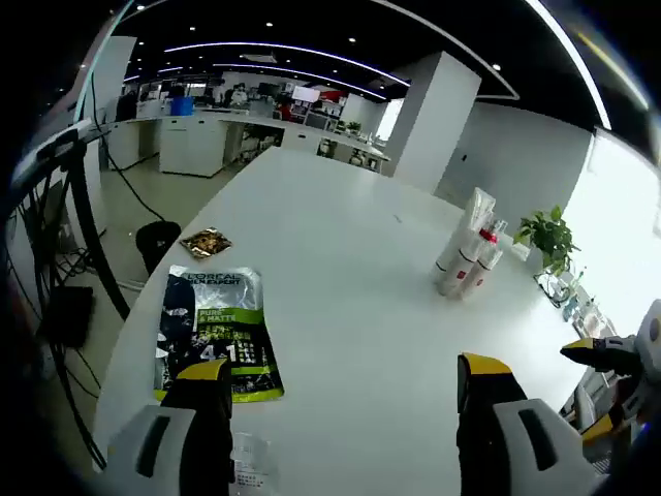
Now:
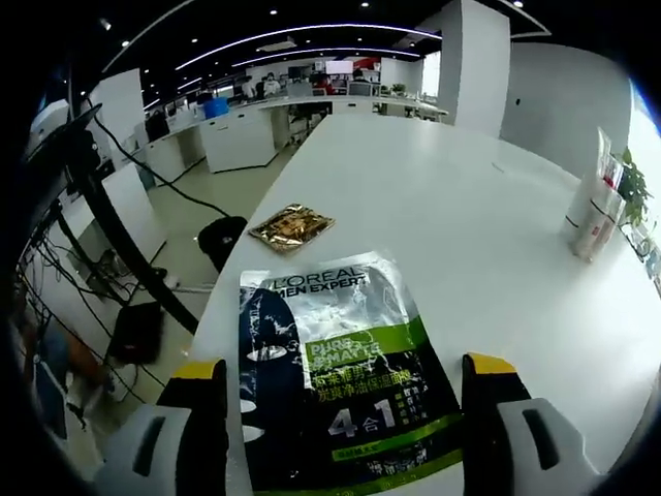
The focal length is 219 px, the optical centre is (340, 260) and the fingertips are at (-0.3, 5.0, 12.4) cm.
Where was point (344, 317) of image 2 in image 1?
[221, 299]
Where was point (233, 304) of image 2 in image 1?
[163, 282]
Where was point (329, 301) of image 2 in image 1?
[216, 290]
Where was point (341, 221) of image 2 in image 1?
[240, 244]
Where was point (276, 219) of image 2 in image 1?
[198, 236]
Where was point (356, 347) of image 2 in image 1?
[223, 315]
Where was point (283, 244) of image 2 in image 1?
[199, 253]
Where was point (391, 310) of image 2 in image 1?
[249, 301]
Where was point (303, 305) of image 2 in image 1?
[201, 289]
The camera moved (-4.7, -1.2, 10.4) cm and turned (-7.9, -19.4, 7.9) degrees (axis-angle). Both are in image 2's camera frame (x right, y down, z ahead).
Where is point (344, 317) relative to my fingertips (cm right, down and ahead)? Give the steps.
In image 1: (221, 299)
Lens distortion: too large to triangulate
Depth ≈ 13.2 cm
Right of the camera = (x - centre x) × depth / focal length = (344 - 340) × 13.2 / 219 = 0.2 cm
Down from the camera = (y - centre y) × depth / focal length = (317 - 260) × 13.2 / 219 = 3.4 cm
From the fingertips = (right, down, depth) - fingertips = (0.2, 3.4, 13.2) - (-0.3, 5.0, 12.4) = (0.5, -1.6, 0.8) cm
If I closed now, would that point be between the fingertips? maybe
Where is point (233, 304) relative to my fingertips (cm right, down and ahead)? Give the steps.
In image 1: (163, 282)
Lens distortion: too large to triangulate
Depth ≈ 13.6 cm
Right of the camera ≈ -7.4 cm
Down from the camera ≈ 3.0 cm
From the fingertips = (right, down, depth) - fingertips = (-7.4, 3.0, 13.6) - (-0.3, 5.0, 12.4) = (-7.1, -2.0, 1.2) cm
If I closed now, would that point be between the fingertips? no
